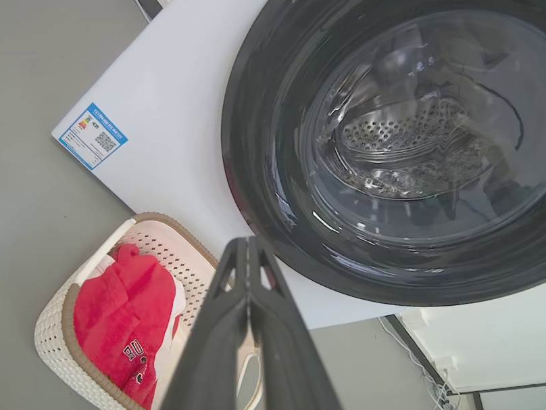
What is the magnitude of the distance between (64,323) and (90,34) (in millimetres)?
616

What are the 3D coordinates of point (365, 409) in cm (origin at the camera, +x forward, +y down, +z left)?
(103.7, 63.6, -28.7)

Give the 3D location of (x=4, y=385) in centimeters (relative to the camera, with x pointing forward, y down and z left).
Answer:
(34.4, 20.6, 30.4)

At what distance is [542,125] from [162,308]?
50.7 centimetres

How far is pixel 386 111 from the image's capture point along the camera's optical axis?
0.391 meters

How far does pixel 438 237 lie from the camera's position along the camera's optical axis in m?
0.459

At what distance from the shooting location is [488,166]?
404 millimetres

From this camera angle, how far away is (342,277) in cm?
49.6

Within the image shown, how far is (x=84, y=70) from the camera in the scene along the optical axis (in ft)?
1.960

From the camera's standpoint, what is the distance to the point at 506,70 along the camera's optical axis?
13.11 inches

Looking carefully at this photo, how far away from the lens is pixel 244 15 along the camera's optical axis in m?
0.323

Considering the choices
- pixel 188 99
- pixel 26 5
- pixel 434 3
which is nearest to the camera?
pixel 434 3

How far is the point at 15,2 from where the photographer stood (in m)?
0.530

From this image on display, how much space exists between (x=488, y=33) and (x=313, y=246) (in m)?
0.311

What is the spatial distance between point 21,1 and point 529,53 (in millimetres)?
771

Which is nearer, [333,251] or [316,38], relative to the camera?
[316,38]

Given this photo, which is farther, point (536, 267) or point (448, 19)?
point (536, 267)

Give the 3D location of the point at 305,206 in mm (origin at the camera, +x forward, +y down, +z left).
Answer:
(446, 1, -43)

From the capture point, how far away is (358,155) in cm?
43.3

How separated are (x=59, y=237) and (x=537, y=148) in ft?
2.029

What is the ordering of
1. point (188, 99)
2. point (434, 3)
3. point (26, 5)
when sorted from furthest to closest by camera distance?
point (26, 5)
point (188, 99)
point (434, 3)

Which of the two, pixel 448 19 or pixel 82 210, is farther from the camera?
pixel 82 210

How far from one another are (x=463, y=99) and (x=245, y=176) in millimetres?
262
